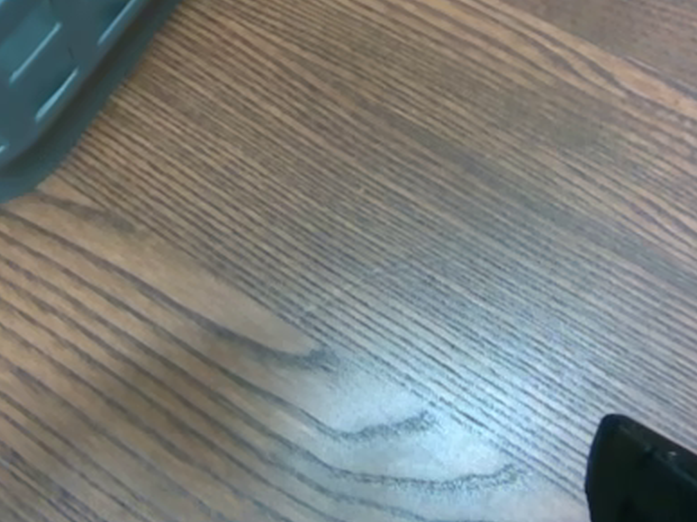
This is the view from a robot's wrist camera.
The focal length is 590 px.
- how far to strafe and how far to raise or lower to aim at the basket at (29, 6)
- 5.4 centimeters to the left and 6.2 centimeters up
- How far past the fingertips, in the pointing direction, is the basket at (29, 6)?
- 7.1 centimeters
